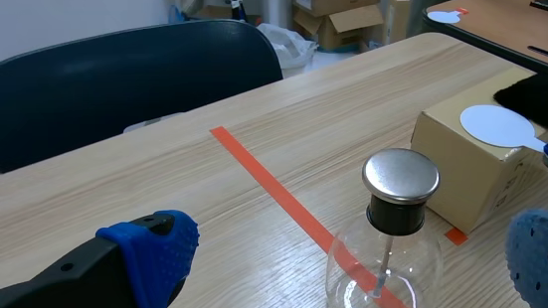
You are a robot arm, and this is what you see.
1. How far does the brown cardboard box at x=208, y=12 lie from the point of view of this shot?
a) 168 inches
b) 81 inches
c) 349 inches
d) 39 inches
b
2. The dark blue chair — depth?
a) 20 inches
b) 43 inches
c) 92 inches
a
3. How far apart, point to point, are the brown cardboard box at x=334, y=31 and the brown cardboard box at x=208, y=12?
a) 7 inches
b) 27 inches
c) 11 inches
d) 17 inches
b
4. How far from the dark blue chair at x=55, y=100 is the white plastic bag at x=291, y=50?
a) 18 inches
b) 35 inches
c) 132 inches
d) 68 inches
d
